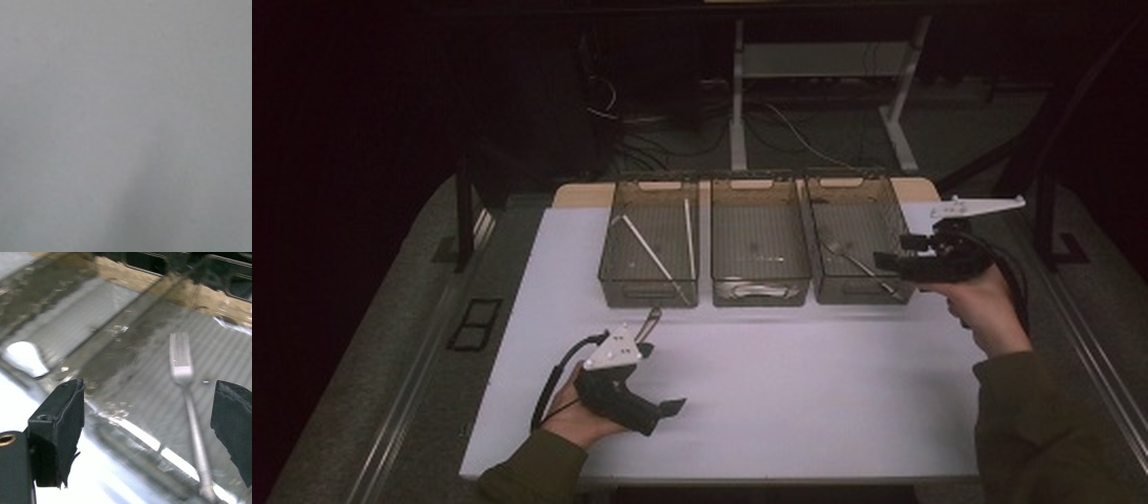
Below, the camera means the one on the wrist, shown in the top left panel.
What is the depth value of the spot at pixel (31, 222) in mm? Tell me briefly.
Somewhere near 145 millimetres.
Is the spot at pixel (148, 109) nearer than 340 millimetres to the camera or not? Yes or no?
Yes.
distance from camera to the spot at pixel (150, 230) in mm? Tell me briefly.
156 millimetres or so.
Say the depth of the spot at pixel (128, 16). In mm, please. Tell me briefly.
216 millimetres, roughly.
Work out how much farther the spot at pixel (63, 51) lies from the camera than the spot at pixel (236, 224) does. In mm, please. Tell me briefly.
26 millimetres behind.
How far back from the lens is the spot at pixel (122, 146) in mm? Tell me briefly.
Maybe 173 millimetres.
